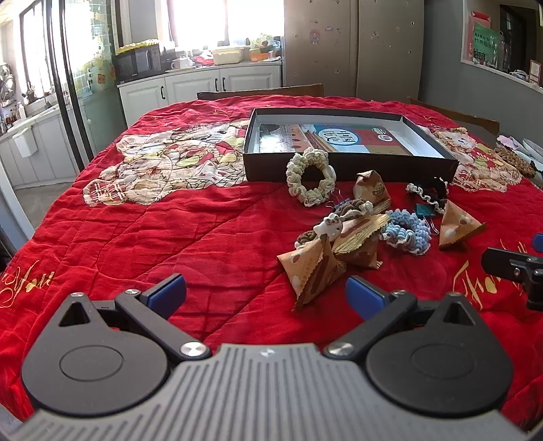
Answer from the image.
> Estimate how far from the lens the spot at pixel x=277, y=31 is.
67.9 inches
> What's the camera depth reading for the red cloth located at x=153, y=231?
10.2 inches
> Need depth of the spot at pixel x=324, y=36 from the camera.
46.5 inches
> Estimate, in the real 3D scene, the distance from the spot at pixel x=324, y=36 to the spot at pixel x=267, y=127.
46.5 inches
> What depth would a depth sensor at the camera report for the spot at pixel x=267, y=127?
18.3 inches
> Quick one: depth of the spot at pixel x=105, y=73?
62.5 inches
